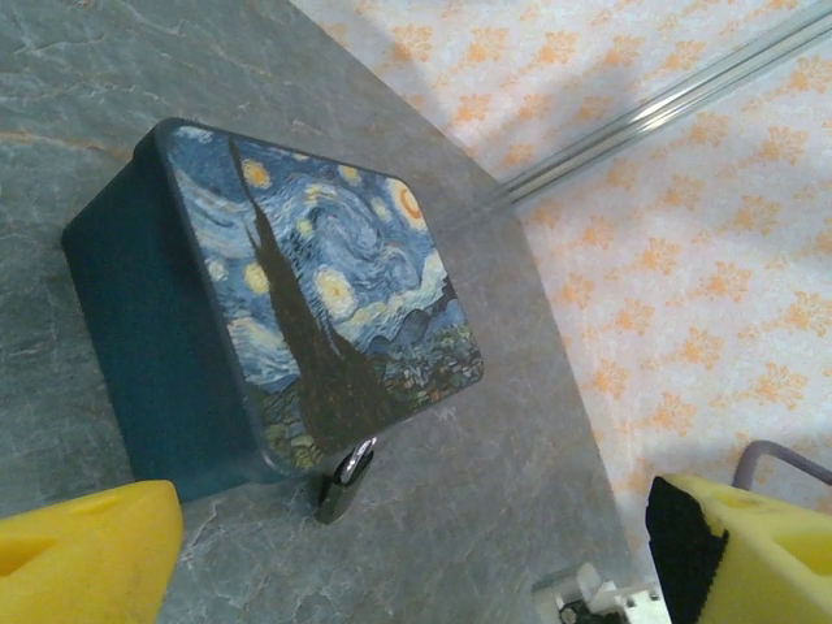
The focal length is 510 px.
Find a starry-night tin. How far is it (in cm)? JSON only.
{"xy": [312, 298], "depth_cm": 19.6}
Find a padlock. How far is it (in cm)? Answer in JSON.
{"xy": [346, 476], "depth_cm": 23.6}
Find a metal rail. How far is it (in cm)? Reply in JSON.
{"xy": [676, 104], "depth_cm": 72.2}
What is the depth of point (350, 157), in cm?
42.5
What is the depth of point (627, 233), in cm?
75.4
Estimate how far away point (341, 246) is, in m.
0.225
